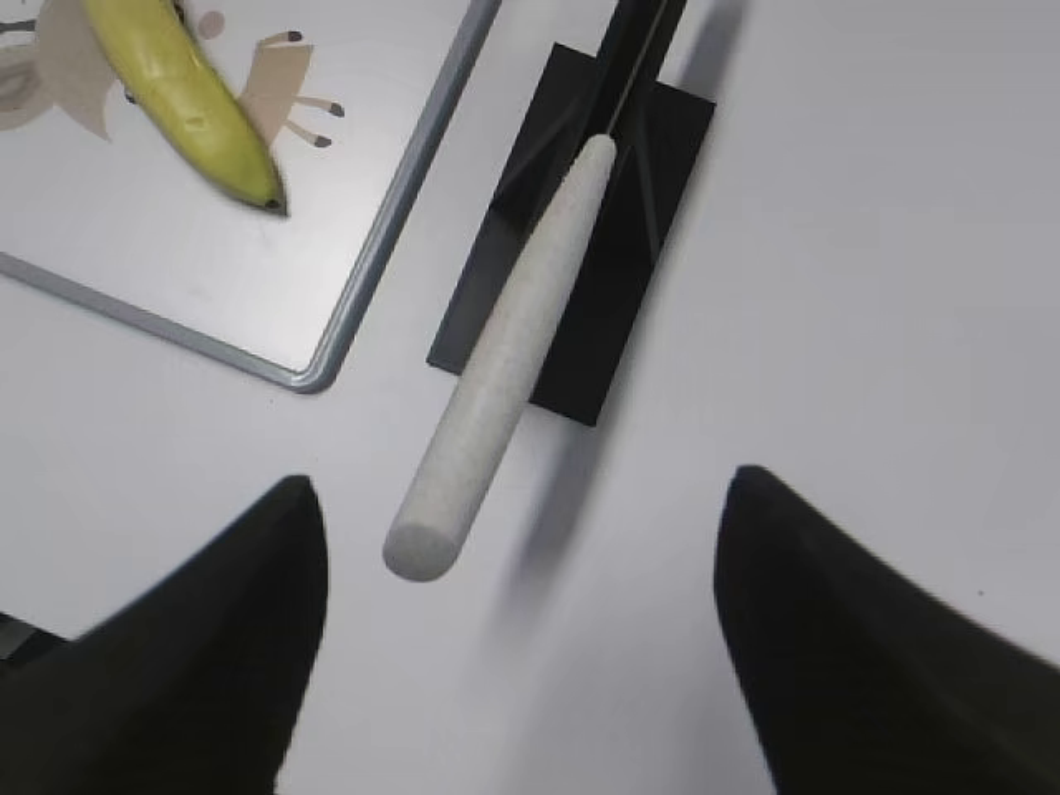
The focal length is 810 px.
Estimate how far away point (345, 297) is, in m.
0.349
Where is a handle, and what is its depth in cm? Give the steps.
Position in the image: (472, 434)
Edges: (407, 579), (607, 137)
Apparent size = sqrt((607 - 407)^2 + (579 - 137)^2) = 485 px
True size: about 13.0 cm
Distance from the camera = focal length * true size / apparent size = 810 * 13.0 / 485 = 21.7 cm
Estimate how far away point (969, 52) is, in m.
0.374
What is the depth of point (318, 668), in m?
0.337
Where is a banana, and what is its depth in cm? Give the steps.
Position in the image: (149, 48)
Edges: (157, 125), (221, 82)
Apparent size = sqrt((221 - 157)^2 + (125 - 82)^2) = 77 px
True size: about 3.1 cm
Distance from the camera = focal length * true size / apparent size = 810 * 3.1 / 77 = 32.6 cm
